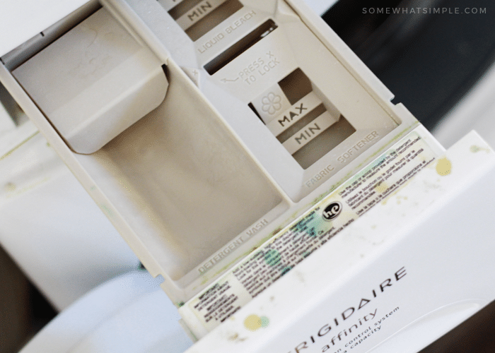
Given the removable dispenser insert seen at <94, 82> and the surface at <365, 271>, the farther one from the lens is the removable dispenser insert seen at <94, 82>.
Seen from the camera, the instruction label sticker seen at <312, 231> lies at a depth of 329 mm.
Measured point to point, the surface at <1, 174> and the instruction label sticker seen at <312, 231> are 261 mm apart.
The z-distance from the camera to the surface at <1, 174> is 470 mm.
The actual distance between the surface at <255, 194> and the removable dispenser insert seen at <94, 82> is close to 116 mm.
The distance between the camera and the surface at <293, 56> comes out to 384 mm.
